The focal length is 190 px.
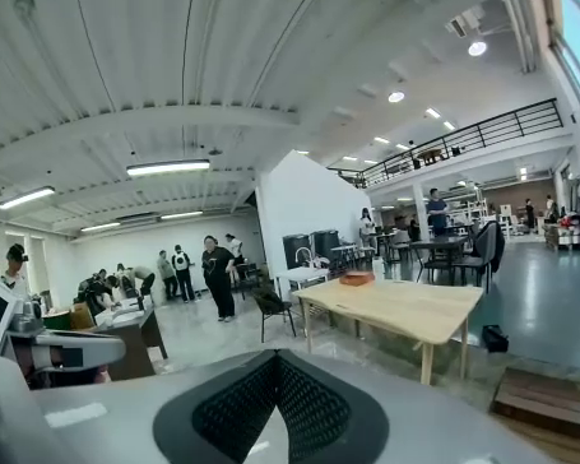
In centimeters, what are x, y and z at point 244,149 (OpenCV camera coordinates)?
(-74.8, -138.4, 310.7)

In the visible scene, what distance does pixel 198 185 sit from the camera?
4.23 metres

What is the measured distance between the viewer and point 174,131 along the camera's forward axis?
2164 millimetres

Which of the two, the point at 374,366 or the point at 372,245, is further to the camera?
the point at 372,245

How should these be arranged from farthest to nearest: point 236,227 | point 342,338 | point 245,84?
point 236,227 > point 342,338 > point 245,84

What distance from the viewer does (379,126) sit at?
748.6cm

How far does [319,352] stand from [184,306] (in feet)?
13.24

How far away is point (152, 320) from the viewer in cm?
191.4

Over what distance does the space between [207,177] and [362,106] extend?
7370 millimetres

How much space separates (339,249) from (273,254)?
1.25 m

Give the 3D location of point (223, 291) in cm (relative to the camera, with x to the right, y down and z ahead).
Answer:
(-111.2, 98.0, 302.1)

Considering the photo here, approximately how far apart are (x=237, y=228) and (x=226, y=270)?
354.5 cm

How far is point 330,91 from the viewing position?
71.86 inches

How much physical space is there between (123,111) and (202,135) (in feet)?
3.56

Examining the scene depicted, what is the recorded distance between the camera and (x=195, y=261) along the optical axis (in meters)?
5.66

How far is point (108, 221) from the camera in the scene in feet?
14.19

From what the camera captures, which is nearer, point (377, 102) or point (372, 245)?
point (372, 245)

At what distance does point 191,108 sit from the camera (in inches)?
70.36

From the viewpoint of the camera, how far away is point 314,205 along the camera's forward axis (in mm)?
4984

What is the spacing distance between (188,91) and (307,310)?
96.96 inches

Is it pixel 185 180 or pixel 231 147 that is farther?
pixel 185 180

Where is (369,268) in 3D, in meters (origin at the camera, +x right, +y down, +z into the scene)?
(1.910, 0.842, 4.428)

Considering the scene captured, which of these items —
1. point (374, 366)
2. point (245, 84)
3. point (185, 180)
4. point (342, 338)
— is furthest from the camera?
point (185, 180)
